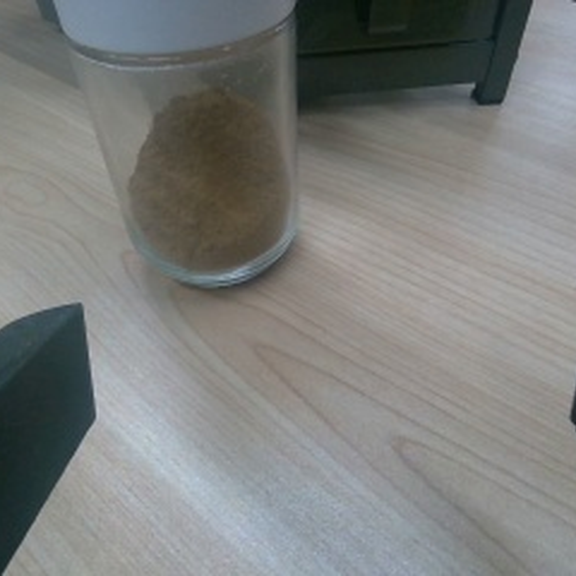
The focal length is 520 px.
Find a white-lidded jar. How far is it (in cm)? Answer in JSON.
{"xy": [186, 63], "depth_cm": 11.2}
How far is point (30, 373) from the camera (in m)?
0.073
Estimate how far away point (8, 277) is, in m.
0.177
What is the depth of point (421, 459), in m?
0.127
